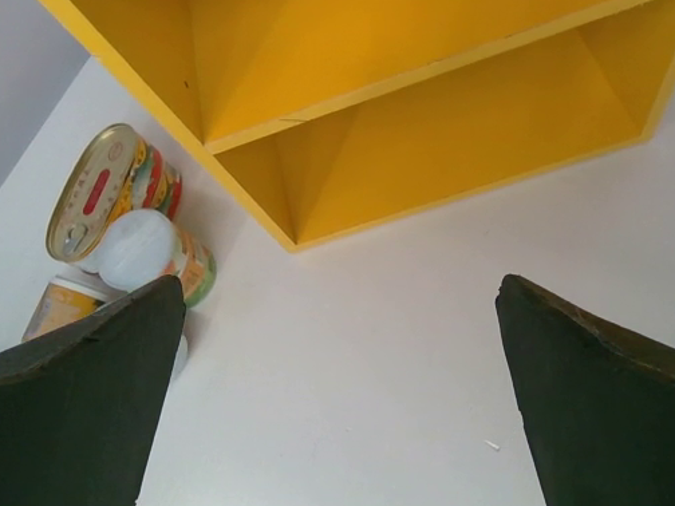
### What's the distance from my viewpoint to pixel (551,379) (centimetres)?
I'd say 11.2 centimetres.

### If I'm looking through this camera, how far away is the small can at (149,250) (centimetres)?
Depth: 45.3 centimetres.

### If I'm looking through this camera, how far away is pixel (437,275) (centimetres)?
Estimated at 46.5 centimetres.

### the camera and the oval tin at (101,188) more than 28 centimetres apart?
yes

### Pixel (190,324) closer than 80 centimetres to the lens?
yes

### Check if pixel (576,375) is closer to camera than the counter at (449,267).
yes

